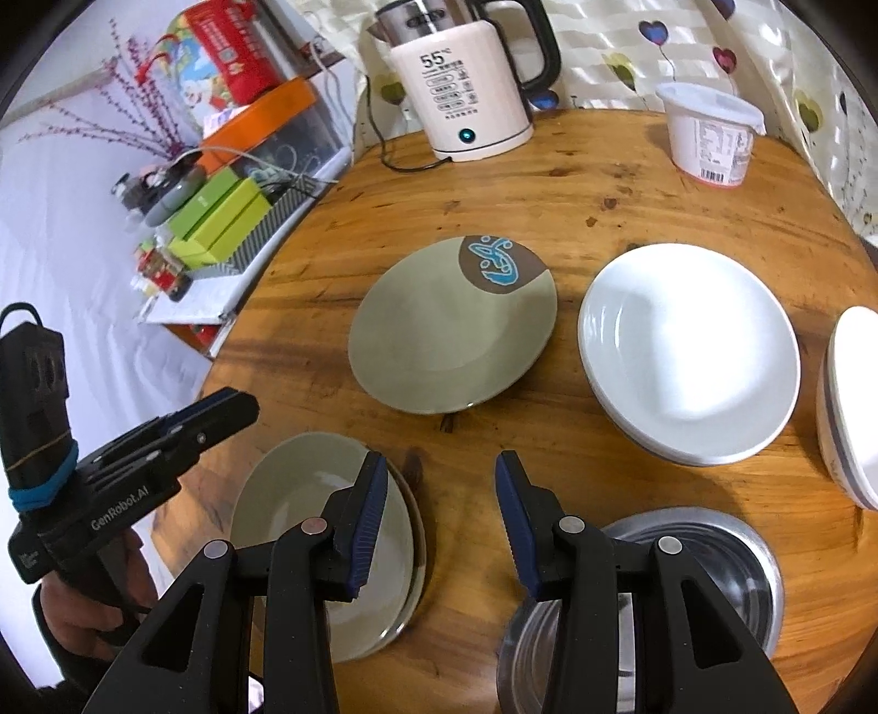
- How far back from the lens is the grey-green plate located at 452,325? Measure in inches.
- 9.1in
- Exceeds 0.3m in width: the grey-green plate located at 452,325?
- no
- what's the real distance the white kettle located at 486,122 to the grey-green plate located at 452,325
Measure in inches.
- 11.0in
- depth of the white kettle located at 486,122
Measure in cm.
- 31.7cm
